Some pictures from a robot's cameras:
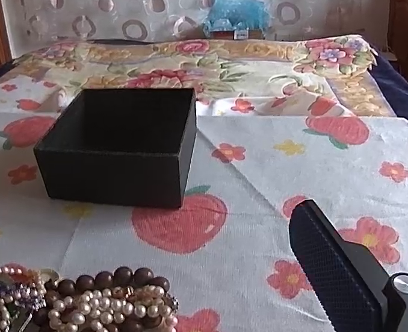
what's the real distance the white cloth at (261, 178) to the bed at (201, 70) 101.8 cm
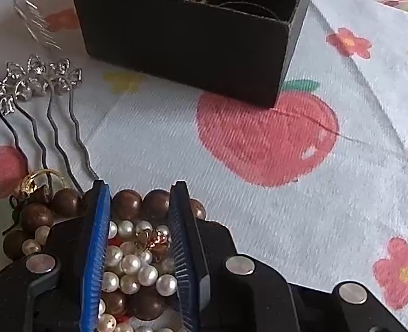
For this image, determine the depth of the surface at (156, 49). 19.9 cm
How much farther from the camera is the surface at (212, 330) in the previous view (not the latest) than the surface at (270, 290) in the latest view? 14.5 cm
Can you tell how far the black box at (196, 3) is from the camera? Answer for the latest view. 16.5 cm
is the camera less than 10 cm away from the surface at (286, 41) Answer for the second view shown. No
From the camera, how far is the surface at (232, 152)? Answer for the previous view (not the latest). 38.7 cm
